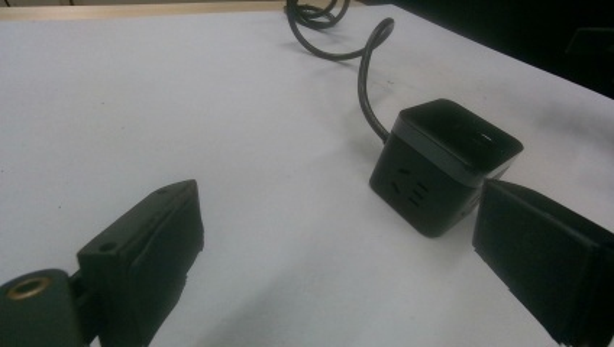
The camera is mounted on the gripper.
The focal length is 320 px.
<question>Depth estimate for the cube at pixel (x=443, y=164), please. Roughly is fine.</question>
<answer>17cm.</answer>
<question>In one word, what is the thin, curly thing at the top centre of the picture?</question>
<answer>Cable</answer>
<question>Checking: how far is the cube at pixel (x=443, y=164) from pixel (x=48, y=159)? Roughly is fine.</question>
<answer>22cm.</answer>
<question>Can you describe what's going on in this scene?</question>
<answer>A black cube-shaped power outlet sits on a plain white surface, with its dark cord curling away toward the back. Two dark gripper fingers reach in from the lower left and lower right, with the right one close to the outlet. A strip of light brown runs along the far edge, and there is a dark area at the upper right.</answer>
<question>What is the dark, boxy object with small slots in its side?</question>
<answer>A cube-shaped power strip</answer>
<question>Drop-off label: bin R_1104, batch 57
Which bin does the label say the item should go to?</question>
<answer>The item should go to bin R_1104.</answer>
